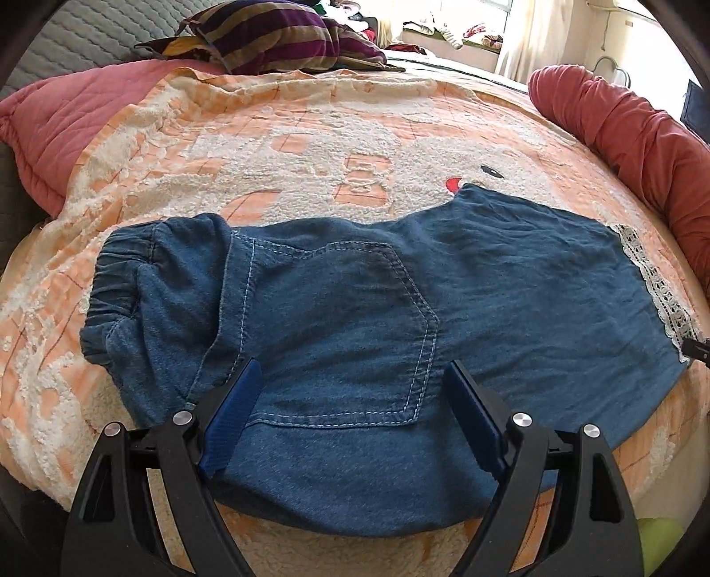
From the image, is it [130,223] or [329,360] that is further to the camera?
[130,223]

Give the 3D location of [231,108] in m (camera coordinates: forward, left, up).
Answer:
(0.353, 0.206, 0.315)

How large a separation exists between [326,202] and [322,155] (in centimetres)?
9.1

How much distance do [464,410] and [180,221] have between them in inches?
6.12

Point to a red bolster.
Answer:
(621, 129)

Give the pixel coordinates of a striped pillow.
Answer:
[284, 35]

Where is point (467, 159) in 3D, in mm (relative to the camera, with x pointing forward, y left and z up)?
(287, -143, 166)

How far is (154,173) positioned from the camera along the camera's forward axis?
0.238 meters

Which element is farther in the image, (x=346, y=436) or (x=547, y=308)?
(x=547, y=308)

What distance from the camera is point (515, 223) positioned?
194mm

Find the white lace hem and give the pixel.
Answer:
[656, 284]

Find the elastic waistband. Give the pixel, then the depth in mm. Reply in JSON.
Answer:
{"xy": [119, 284], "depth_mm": 90}

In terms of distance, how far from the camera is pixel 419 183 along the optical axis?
0.799 ft

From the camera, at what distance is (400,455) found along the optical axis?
0.313 ft

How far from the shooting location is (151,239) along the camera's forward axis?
10.4 cm

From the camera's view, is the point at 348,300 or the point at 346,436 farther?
the point at 348,300

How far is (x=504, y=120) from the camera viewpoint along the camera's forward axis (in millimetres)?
431

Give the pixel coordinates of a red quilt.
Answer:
(58, 129)

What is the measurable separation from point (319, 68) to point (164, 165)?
0.505m

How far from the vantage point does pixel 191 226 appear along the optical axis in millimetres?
120

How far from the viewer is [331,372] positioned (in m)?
0.117

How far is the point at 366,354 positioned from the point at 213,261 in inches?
3.38
